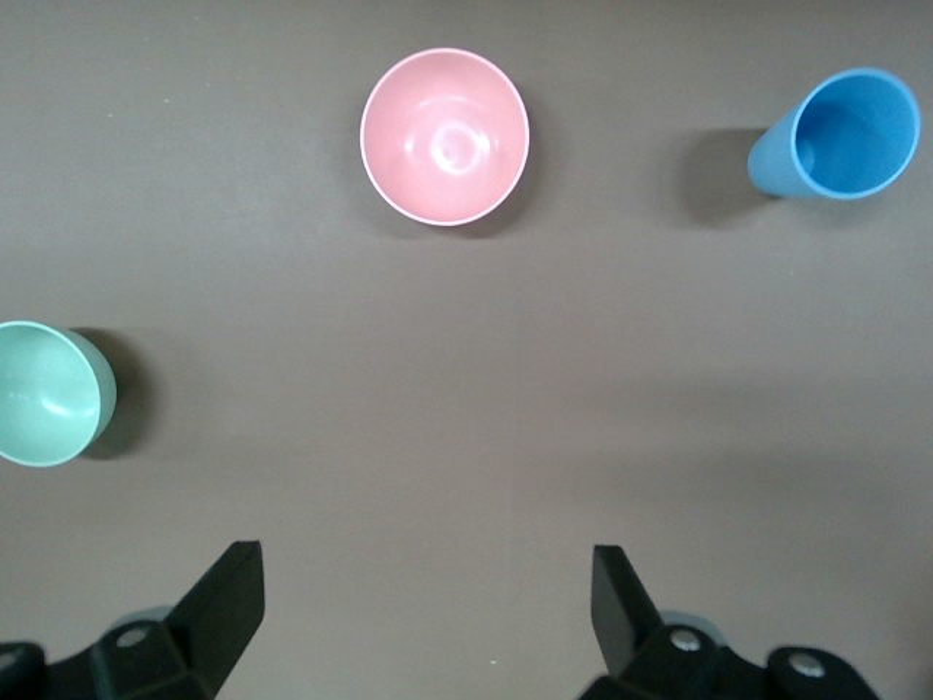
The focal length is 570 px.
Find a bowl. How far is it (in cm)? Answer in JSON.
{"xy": [445, 137], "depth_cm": 48.6}
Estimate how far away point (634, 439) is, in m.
0.527
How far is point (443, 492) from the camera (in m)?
0.549
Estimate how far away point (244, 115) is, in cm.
50.8
